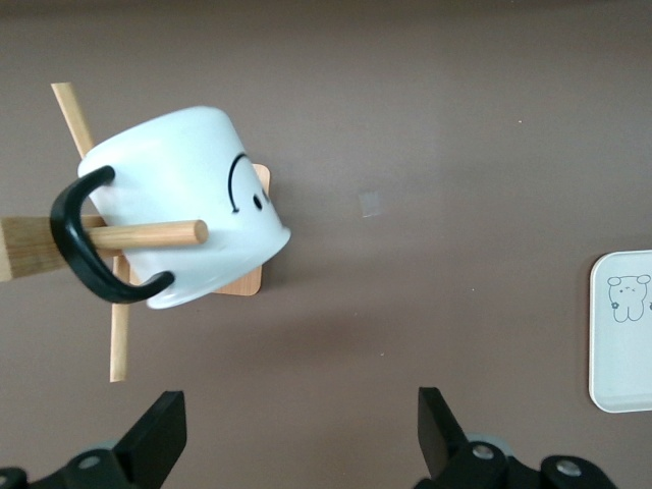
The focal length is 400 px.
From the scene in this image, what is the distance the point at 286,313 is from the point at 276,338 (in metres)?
0.035

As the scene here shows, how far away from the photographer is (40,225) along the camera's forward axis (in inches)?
6.98

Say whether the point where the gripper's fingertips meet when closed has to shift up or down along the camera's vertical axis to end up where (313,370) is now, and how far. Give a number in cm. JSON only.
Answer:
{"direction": "down", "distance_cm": 9.3}

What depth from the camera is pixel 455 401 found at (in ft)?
1.705

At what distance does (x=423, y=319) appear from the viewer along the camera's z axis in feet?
1.664

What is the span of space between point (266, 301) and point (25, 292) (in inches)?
11.44

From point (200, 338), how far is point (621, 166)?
583mm

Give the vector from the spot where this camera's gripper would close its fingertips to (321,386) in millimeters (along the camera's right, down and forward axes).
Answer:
(0, 115, 343)

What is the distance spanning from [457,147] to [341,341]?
0.285 meters

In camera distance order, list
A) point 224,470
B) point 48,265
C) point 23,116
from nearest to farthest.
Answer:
point 48,265
point 23,116
point 224,470

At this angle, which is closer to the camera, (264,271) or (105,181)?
(105,181)

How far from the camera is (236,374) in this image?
1.637 ft

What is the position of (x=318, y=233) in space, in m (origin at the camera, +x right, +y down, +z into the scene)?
(-0.013, -0.019, 0.489)

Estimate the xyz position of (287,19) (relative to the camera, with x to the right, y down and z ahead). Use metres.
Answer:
(-0.049, -0.272, 0.465)

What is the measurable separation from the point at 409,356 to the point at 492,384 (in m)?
0.121

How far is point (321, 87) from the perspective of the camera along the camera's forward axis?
1.555 feet

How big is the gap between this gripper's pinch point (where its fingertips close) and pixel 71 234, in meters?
0.124

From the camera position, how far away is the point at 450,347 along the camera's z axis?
51.3 cm

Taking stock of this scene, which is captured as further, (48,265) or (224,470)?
(224,470)

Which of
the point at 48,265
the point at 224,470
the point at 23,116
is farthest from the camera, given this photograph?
the point at 224,470

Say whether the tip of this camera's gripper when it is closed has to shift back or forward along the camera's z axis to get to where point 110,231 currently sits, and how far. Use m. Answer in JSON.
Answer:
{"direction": "forward", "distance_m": 0.034}

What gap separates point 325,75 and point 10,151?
14.98 inches

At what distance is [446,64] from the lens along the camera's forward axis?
0.481 m

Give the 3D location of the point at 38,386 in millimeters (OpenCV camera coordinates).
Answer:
(-361, 171, 485)

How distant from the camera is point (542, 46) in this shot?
1.595 feet

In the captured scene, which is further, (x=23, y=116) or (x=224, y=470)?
(x=224, y=470)

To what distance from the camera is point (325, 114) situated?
47.7 centimetres
